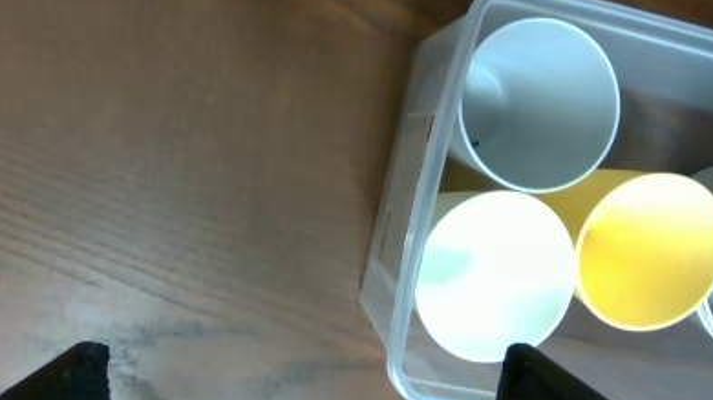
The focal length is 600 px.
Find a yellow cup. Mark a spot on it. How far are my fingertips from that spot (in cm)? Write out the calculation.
Where the fingertips would meet: pixel (293, 375), depth ≈ 9.5 cm
Yellow cup: pixel (642, 218), depth ≈ 28.5 cm
Ahead = object depth - fingertip depth = 28.5 - 9.5 = 19.0 cm
Right of the fingertips ≈ 16.6 cm
Down from the fingertips ≈ -0.8 cm
Distance = sqrt(ahead^2 + right^2 + down^2) = sqrt(19.0^2 + 16.6^2 + (-0.8)^2) = 25.2 cm
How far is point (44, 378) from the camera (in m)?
0.078
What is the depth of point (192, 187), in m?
0.330
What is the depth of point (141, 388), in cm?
33.3
